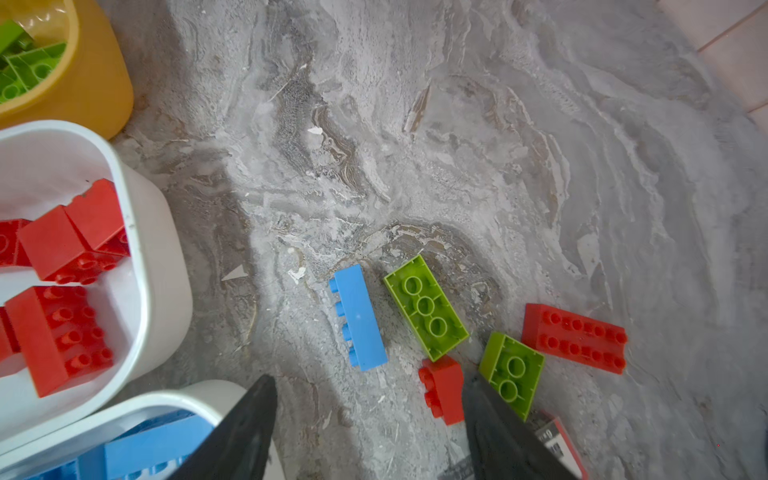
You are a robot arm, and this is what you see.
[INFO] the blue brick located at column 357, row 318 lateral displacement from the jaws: 4 millimeters to the left
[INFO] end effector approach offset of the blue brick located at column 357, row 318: 76 millimeters
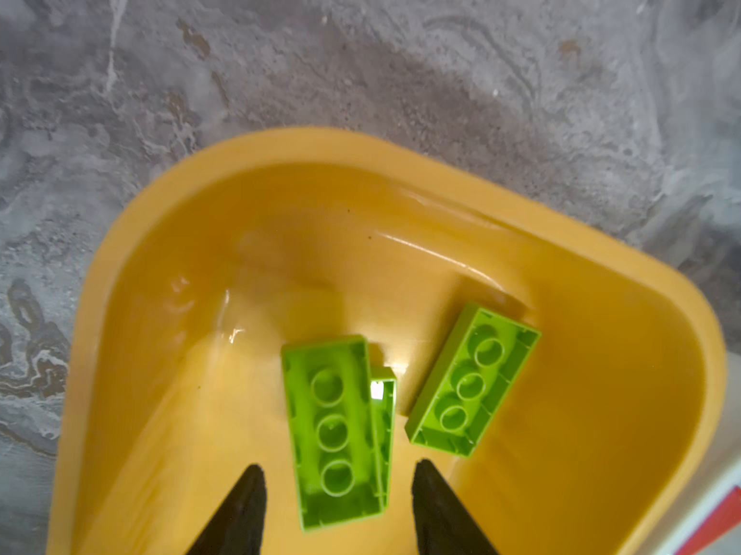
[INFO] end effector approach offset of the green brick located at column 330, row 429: 29 millimeters
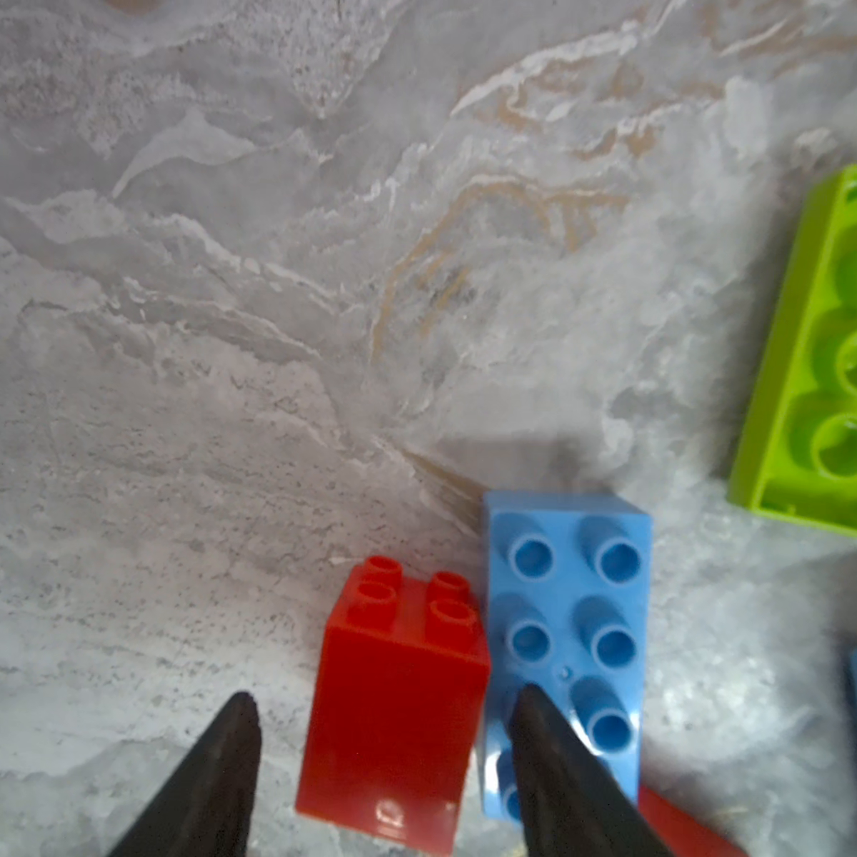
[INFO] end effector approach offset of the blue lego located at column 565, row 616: 10 millimeters
